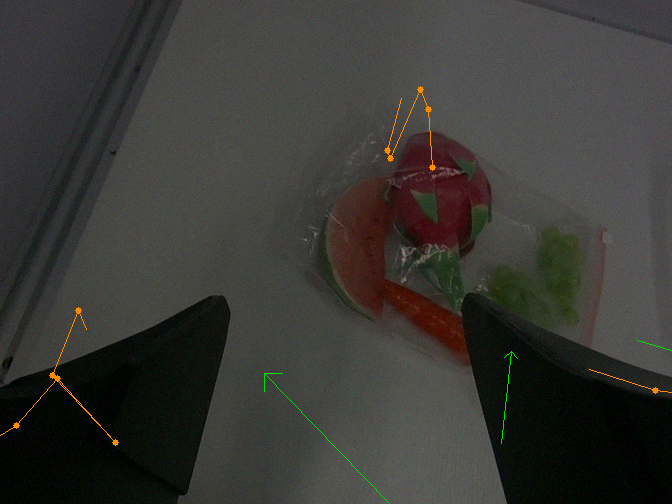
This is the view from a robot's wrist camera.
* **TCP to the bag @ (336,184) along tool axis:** 26.4 cm.
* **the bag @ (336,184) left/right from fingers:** 0.9 cm left.
